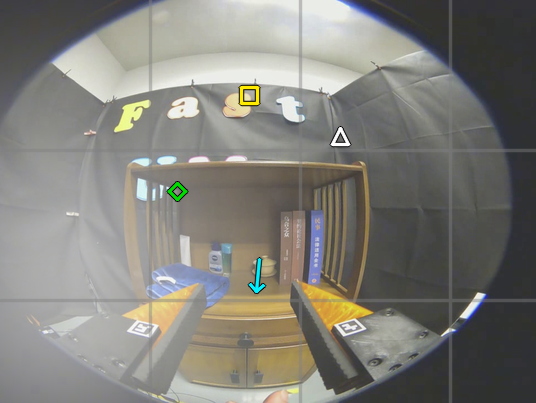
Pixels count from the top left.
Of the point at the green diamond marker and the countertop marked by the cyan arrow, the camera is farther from the point at the green diamond marker.
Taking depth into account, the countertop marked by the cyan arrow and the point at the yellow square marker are 1.380 m apart.
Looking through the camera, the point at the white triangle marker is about 1.163 m away.
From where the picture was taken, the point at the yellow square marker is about 1.148 m away.
